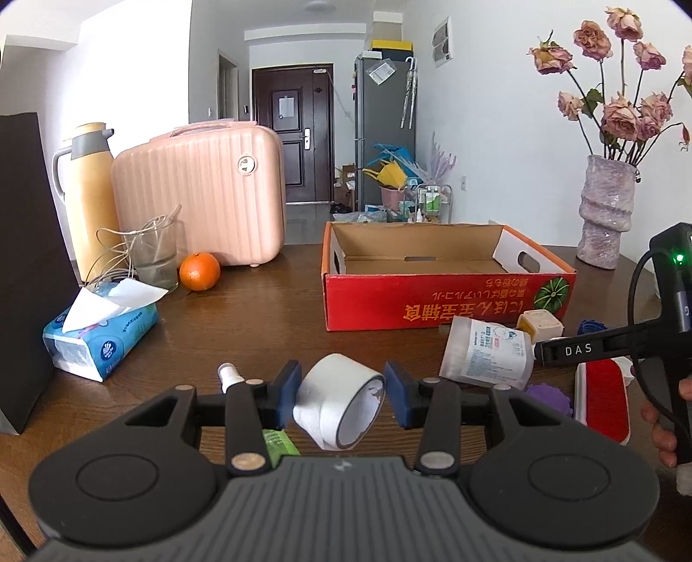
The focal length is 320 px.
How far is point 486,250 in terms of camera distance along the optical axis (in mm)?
566

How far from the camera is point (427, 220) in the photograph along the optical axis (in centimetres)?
224.0

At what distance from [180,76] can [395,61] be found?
193.7 centimetres

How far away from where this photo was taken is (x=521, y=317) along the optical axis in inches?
13.16

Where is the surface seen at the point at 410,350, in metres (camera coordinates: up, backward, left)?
(-0.066, -0.335, -0.070)

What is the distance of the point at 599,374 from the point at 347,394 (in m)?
0.270

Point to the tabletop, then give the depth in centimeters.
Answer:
(268, 311), 41.1 centimeters

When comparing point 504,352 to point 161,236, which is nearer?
point 504,352

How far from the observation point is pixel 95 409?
0.761ft

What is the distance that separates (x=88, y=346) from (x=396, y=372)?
307 millimetres

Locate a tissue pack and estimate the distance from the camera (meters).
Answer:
(101, 333), 0.272 meters

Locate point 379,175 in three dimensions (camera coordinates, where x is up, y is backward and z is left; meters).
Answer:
(0.981, -2.685, -0.301)

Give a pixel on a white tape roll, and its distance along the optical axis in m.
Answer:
(339, 400), 0.125 m

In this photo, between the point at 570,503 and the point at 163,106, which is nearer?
the point at 570,503

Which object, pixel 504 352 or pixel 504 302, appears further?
pixel 504 302

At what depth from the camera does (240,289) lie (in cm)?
47.1

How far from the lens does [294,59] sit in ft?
12.299

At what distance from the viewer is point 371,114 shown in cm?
272.2

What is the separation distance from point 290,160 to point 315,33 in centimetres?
197.0

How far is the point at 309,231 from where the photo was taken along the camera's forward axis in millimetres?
3452
